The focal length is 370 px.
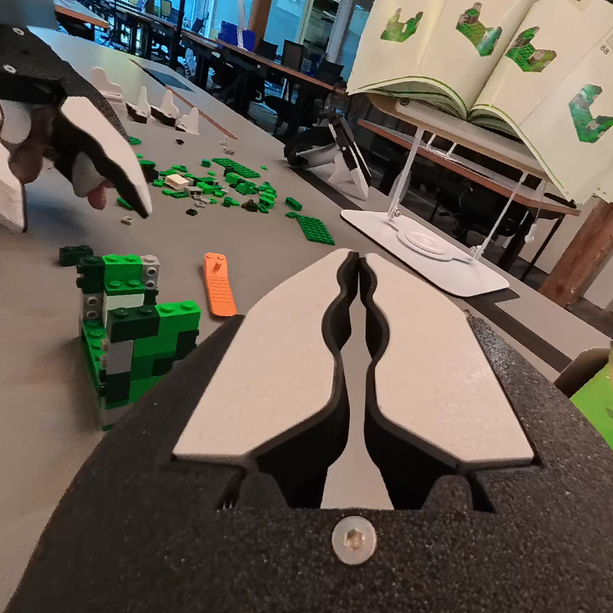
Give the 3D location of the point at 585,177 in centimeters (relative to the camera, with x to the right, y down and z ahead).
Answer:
(29.5, -13.6, 34.3)

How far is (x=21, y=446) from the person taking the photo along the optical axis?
16.4 cm

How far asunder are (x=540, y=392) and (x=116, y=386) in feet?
0.509

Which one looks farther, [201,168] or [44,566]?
[201,168]

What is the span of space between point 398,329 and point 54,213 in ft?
1.041

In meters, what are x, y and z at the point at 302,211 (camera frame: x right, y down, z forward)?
(0.000, -0.127, 0.488)

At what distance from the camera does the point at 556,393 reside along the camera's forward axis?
0.070m

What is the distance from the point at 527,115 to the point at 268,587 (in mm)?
432

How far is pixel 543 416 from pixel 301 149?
668mm

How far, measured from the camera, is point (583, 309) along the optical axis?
110.40 inches

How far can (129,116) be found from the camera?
2.390ft

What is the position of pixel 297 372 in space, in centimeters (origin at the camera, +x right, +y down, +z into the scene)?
(-0.1, 1.4, 8.1)

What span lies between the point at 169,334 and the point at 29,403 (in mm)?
69

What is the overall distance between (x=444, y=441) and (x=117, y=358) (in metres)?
0.133

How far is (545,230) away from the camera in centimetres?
331.8

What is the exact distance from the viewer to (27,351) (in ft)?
0.662

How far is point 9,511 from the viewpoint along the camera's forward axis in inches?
5.73

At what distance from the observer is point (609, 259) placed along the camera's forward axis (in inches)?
111.91

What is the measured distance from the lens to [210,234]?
0.359 m
